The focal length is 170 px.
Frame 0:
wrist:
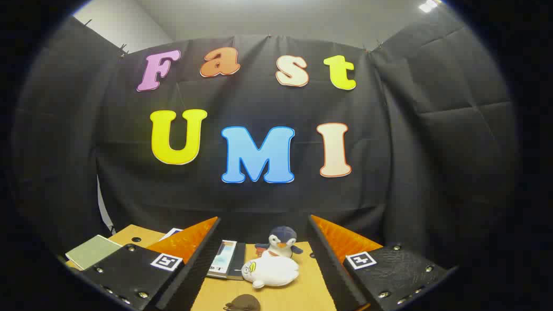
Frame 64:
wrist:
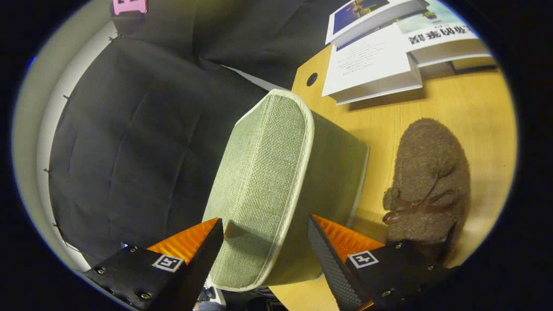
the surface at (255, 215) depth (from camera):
14.4 cm
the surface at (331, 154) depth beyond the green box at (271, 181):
3.6 cm
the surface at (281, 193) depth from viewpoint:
15.0 cm
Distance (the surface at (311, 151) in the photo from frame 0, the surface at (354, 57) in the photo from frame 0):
75.1 cm
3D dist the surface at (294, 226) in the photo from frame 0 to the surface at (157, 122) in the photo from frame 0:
92.6 cm
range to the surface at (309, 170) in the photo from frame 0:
79.7 cm
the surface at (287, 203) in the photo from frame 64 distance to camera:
14.9 cm
